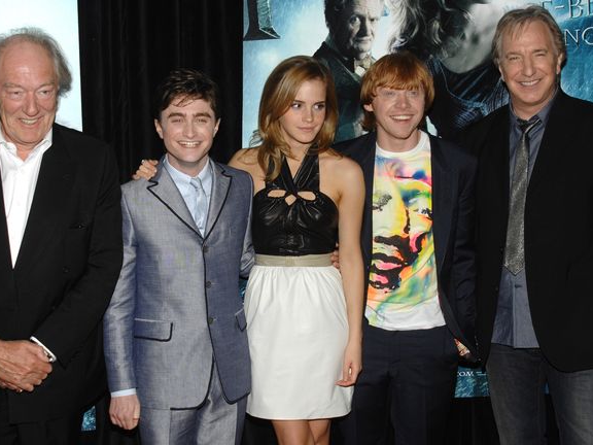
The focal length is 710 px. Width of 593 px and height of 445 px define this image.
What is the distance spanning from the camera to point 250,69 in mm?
3426

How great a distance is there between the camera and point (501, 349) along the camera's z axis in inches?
108

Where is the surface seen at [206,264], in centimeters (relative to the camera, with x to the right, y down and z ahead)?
(-30, 14, 235)

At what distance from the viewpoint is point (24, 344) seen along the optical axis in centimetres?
223

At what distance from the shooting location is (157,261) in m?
2.32

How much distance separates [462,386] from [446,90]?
156 centimetres

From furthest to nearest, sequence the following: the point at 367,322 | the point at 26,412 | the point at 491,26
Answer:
the point at 491,26, the point at 367,322, the point at 26,412

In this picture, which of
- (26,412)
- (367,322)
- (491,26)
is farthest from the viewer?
(491,26)

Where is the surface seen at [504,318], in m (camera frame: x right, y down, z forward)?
(0.79, 0.36, 2.70)

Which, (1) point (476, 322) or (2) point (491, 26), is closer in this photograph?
(1) point (476, 322)

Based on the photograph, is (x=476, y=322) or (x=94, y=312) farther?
(x=476, y=322)

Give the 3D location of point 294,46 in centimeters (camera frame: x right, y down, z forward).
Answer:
(-1, -86, 347)

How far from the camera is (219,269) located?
239 centimetres

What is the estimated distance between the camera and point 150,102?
10.7ft

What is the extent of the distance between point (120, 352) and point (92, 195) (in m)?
0.53

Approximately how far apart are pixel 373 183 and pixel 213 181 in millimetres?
634

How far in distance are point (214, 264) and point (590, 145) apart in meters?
1.41

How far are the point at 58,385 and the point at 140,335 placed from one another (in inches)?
12.5

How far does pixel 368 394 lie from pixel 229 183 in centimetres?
97

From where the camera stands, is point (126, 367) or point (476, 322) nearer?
point (126, 367)

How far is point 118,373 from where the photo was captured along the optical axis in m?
2.31

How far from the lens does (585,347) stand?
257 cm

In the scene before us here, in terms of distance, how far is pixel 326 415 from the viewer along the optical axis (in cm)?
253
